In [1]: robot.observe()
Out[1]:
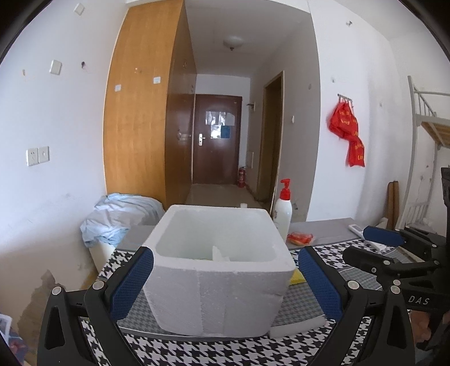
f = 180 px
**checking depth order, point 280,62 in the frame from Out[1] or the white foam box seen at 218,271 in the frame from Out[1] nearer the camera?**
The white foam box seen at 218,271 in the frame from Out[1]

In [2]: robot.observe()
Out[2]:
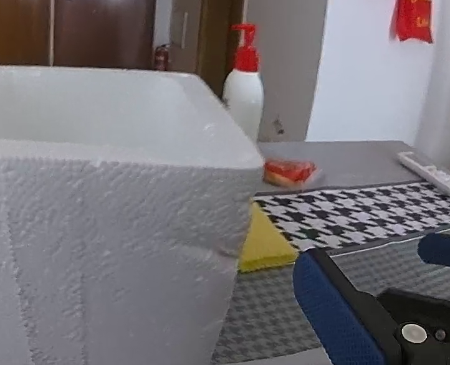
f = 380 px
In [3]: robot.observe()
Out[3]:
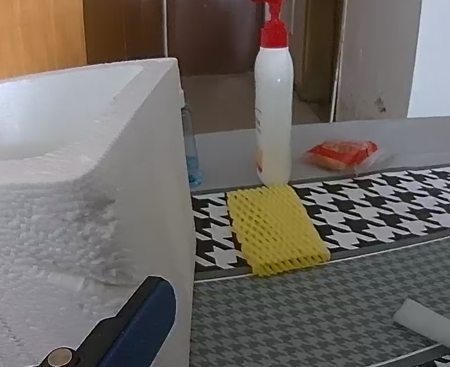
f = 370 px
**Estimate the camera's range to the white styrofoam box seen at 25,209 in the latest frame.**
112 millimetres

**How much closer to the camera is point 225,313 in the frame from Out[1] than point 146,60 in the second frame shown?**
3599 millimetres

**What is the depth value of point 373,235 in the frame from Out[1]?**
151 millimetres

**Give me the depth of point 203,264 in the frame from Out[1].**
166 millimetres

